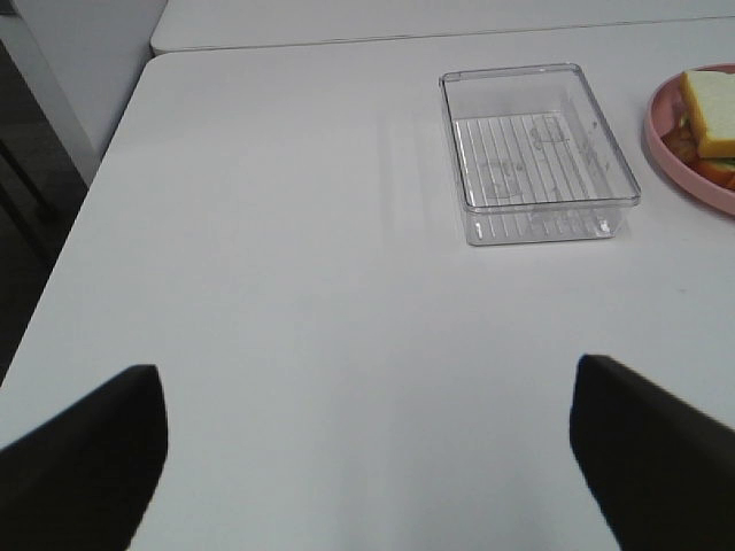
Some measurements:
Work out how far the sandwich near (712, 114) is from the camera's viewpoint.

48.0 centimeters.

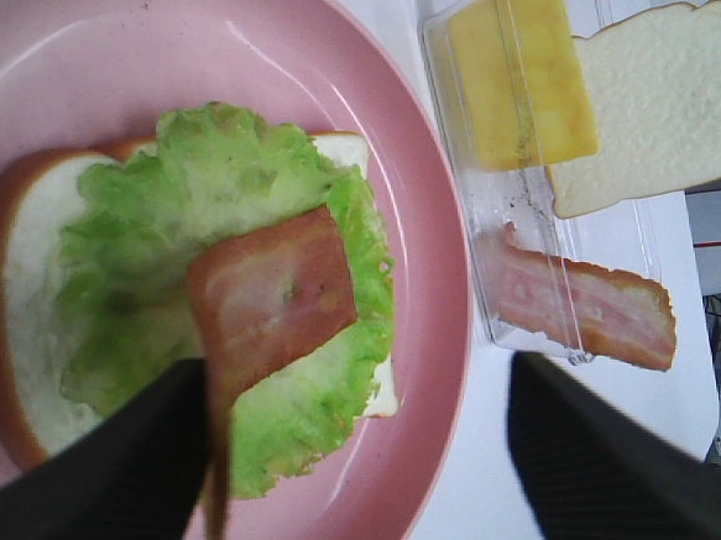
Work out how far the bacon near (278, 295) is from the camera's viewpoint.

17.9 centimeters.

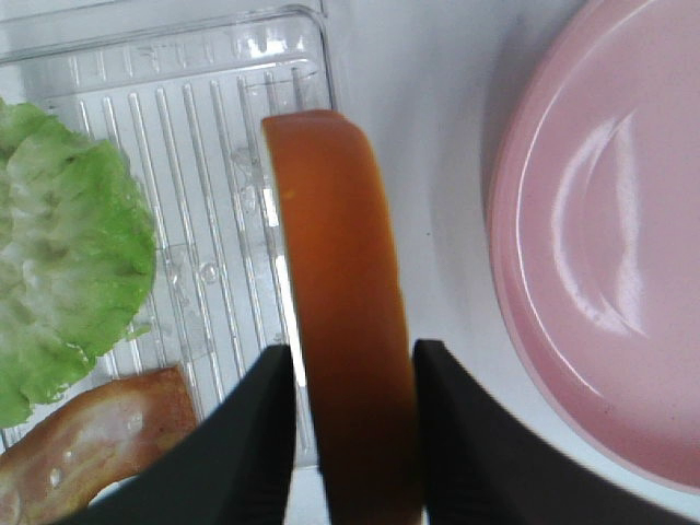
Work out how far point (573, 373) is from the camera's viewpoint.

21.9 centimeters.

